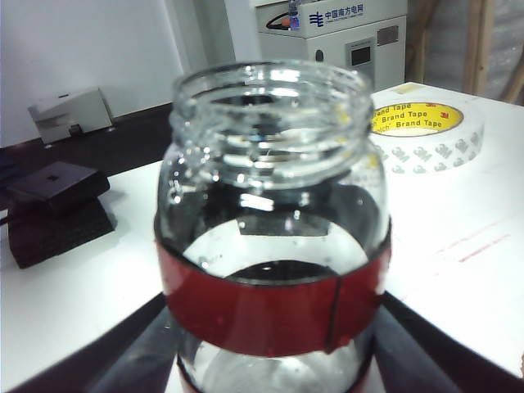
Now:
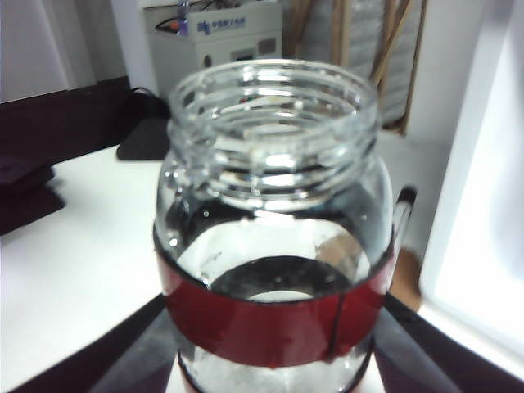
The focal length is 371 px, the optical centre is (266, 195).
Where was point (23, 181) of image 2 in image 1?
[68, 194]
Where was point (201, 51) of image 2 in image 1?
[312, 46]
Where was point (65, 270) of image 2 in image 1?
[80, 336]
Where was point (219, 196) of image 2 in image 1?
moved
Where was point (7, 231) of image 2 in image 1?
[41, 259]
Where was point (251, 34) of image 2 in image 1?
[371, 23]
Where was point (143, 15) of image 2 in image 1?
[255, 14]
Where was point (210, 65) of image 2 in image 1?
[321, 60]
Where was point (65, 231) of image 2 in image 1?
[104, 266]
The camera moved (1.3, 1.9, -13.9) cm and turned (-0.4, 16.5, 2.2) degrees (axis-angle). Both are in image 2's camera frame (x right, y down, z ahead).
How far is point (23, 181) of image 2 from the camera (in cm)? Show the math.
Match in image 1: (68, 194)
Lens distortion: small
Without the rotation = (68, 194) rotated by (0.4, -16.5, -2.2) degrees = (-100, 203)
Disparity in x = -100 - 23 = -123 px
Pixels from centre = -100 - 266 = -366 px
Depth = (focal length · move right - pixels from centre · move ahead) / disparity = (371 · 1.3 - (-366) · (-13.9)) / (-123) = (482.3 - 5087.4) / (-123) = -4605.1 / (-123) = 37.4 cm
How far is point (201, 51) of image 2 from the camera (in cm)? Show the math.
Match in image 1: (312, 46)
Lens distortion: small
Without the rotation = (312, 46) rotated by (0.4, -16.5, -2.2) degrees = (198, 42)
Disparity in y = 42 - 51 = -9 px, too small to triangulate
Estimated depth ≈ 146.5 cm
